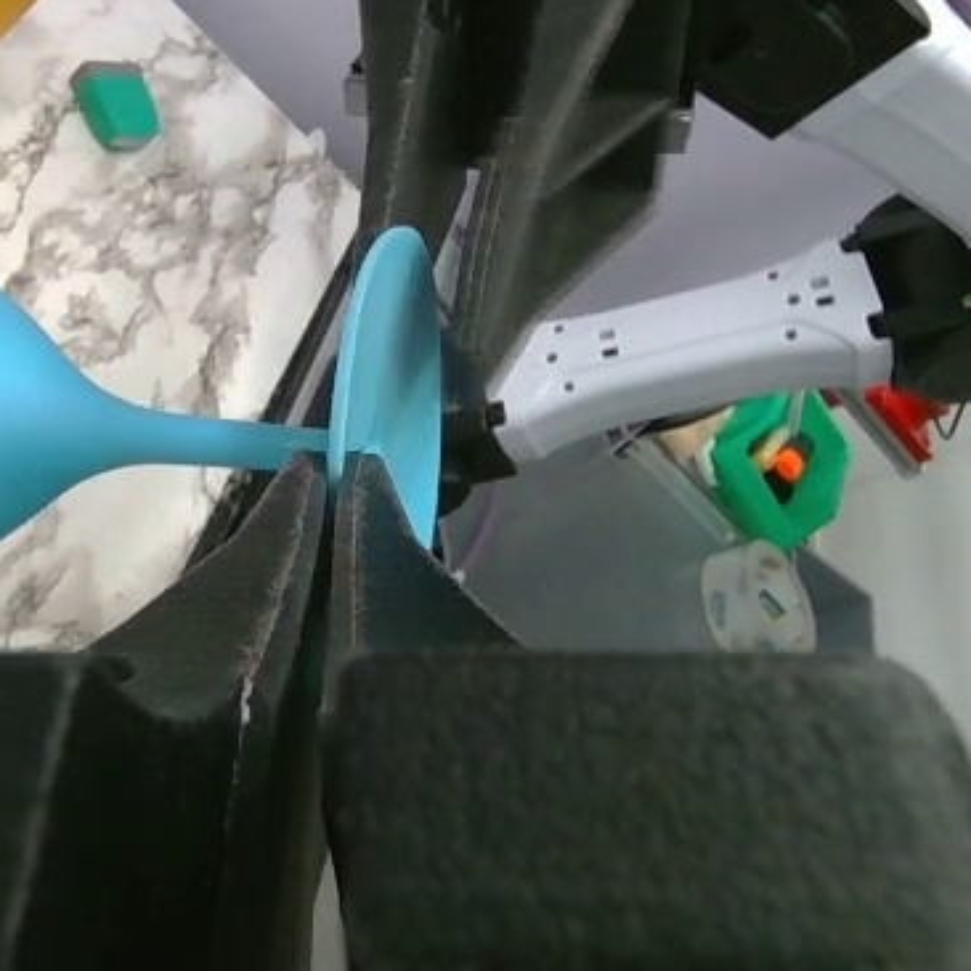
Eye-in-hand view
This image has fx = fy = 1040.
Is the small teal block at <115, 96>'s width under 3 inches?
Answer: yes
